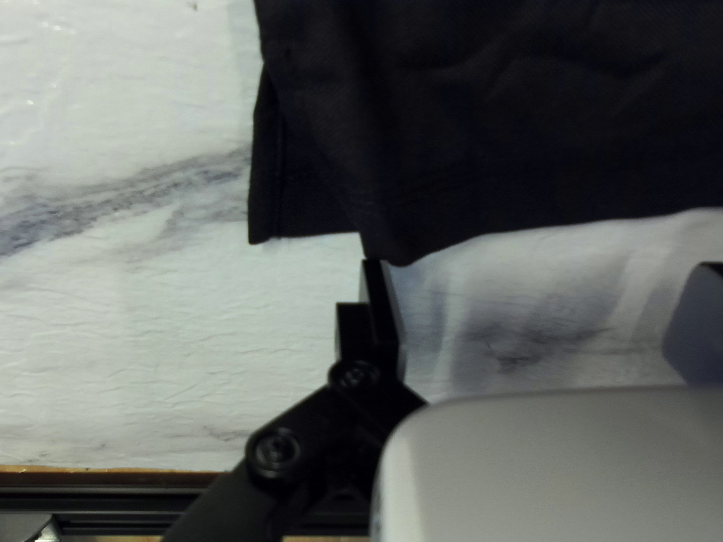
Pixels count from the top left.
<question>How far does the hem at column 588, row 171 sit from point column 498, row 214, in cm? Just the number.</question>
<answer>2.6</answer>
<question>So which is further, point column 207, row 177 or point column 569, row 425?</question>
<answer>point column 207, row 177</answer>
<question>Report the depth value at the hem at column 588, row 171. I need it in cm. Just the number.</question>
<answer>15.4</answer>
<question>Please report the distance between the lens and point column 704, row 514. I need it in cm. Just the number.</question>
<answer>6.7</answer>
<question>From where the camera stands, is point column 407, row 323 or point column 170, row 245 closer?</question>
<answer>point column 170, row 245</answer>
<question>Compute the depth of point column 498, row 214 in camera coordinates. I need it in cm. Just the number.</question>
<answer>15.9</answer>
